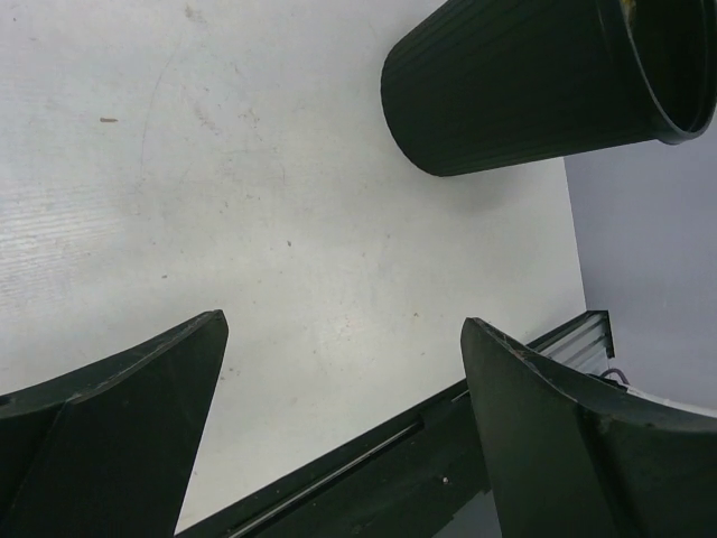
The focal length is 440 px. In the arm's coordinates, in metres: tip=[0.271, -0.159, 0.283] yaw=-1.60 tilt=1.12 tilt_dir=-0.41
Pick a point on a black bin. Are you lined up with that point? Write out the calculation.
Black bin: at (496, 83)
Going straight down, the gripper lands at: (158, 321)
Gap right in the image ≈ 0.236 m
Gap up in the image ≈ 0.214 m
Image right, in the arm's axes = (cos(yaw), sin(yaw)) = (cos(-1.60), sin(-1.60)) = (-0.029, -1.000)
Image up, in the arm's axes = (-sin(yaw), cos(yaw)) = (1.000, -0.029)
Move = gap right · image right + gap up · image up = 0.236 · (-0.029, -1.000) + 0.214 · (1.000, -0.029) = (0.207, -0.242) m
Target = tip + move = (0.271, -0.159) + (0.207, -0.242) = (0.478, -0.401) m
Distance to move = √(0.207² + (-0.242)²) = 0.318 m
Lined up (within 0.02 m)? 0.318 ≥ 0.02, so no
